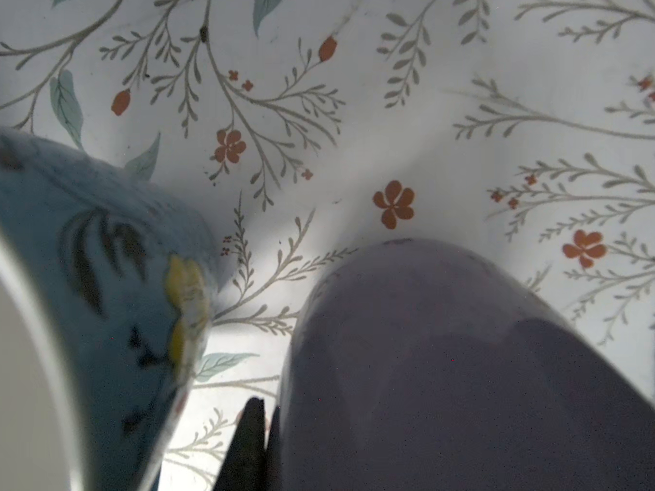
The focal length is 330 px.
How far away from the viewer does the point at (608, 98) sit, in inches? 5.3 inches
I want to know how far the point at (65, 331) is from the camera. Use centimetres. 3.2 centimetres
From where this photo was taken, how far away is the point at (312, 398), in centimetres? 8.8 centimetres
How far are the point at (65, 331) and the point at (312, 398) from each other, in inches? 2.7 inches
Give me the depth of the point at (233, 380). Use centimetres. 14.2 centimetres
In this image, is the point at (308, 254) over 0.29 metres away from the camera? no
